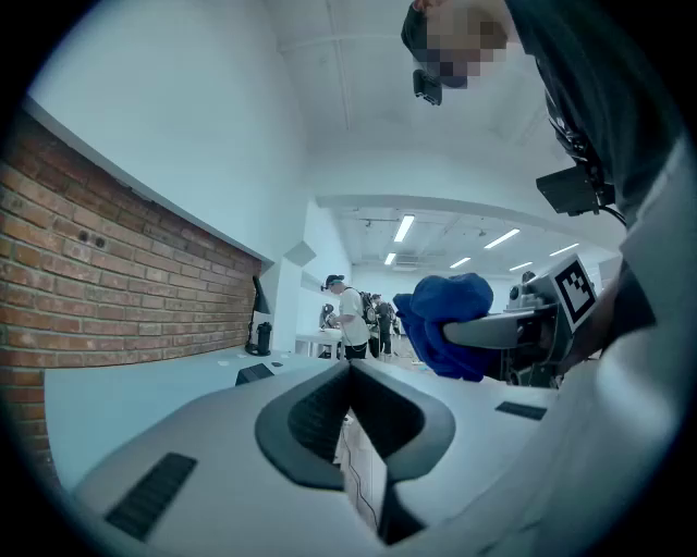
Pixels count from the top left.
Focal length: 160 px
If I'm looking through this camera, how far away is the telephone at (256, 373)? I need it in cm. 49.5 cm
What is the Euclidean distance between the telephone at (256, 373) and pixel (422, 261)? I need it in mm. 4751 mm
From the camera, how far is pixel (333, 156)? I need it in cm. 150.3 cm
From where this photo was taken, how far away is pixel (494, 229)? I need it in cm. 263.0 cm
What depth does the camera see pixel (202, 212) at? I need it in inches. 22.7 in
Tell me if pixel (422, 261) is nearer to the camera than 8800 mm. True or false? true
